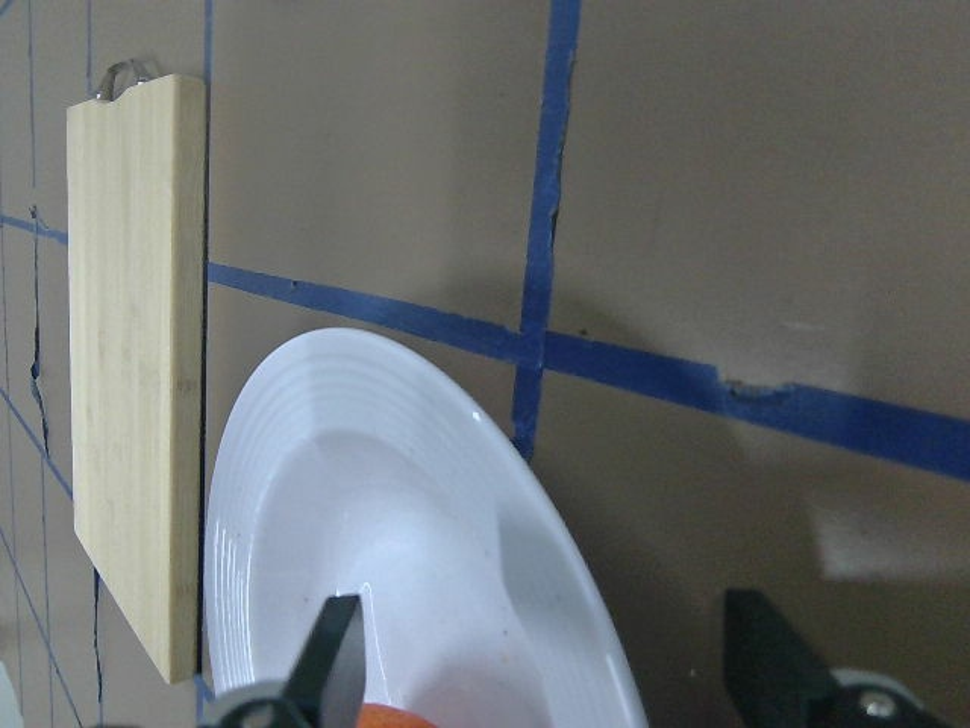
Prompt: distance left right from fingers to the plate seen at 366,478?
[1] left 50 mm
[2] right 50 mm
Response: [1]

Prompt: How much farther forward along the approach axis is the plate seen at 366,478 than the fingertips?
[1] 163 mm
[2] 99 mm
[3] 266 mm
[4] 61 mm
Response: [4]

